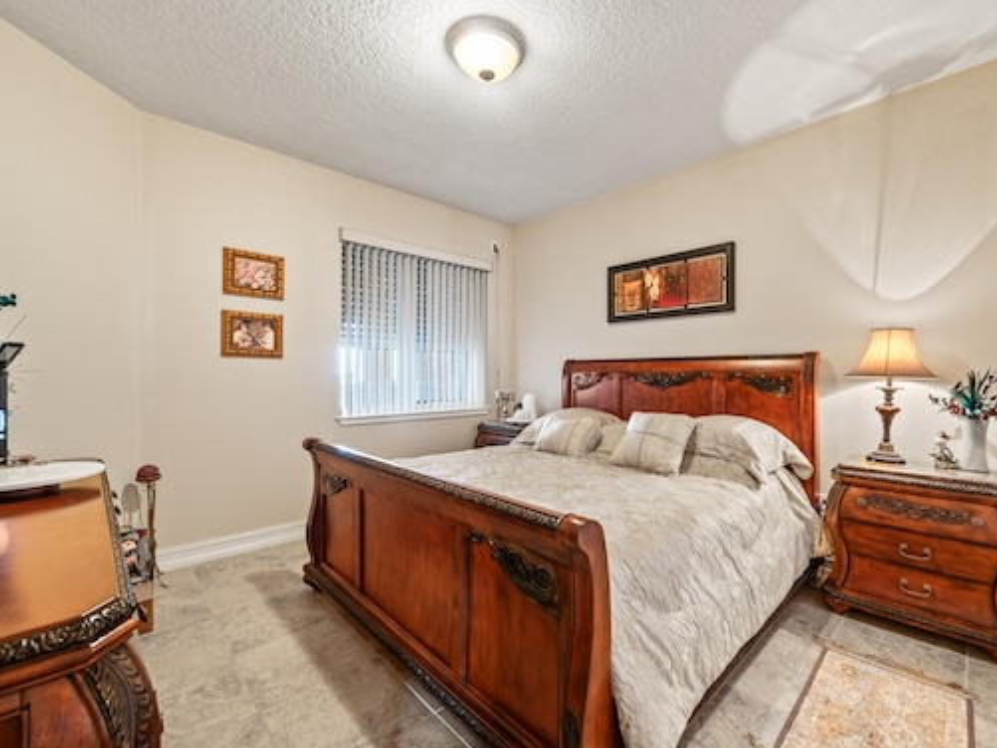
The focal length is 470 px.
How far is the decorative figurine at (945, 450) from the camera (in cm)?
235.0
